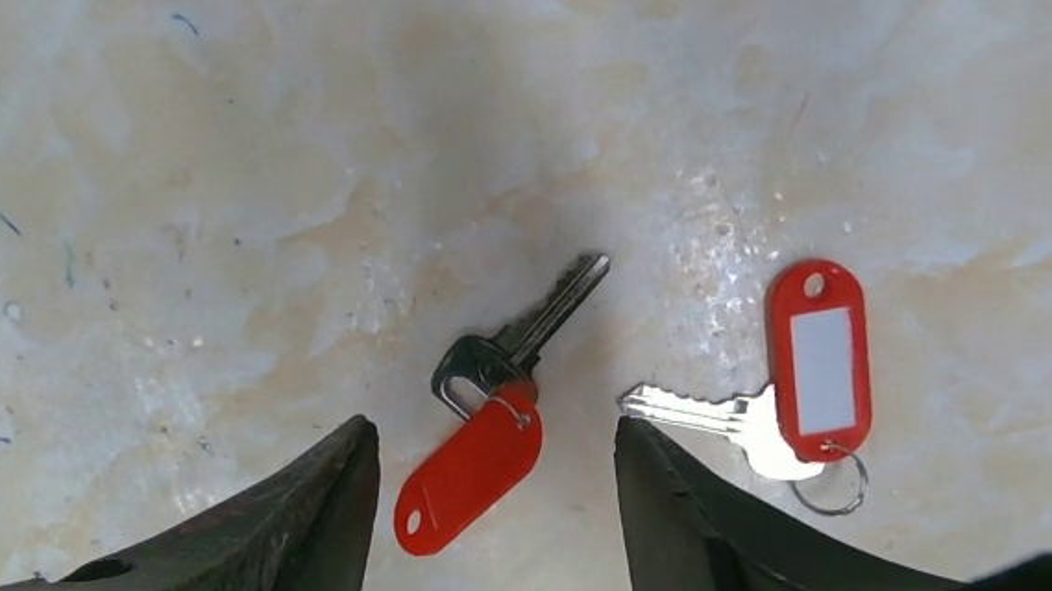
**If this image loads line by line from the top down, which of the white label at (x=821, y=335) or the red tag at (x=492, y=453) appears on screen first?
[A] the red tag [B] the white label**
[B]

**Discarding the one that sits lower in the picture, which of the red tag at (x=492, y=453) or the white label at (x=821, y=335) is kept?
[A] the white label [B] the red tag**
[A]

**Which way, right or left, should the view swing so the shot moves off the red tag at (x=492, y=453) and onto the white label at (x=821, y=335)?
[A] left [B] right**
[B]

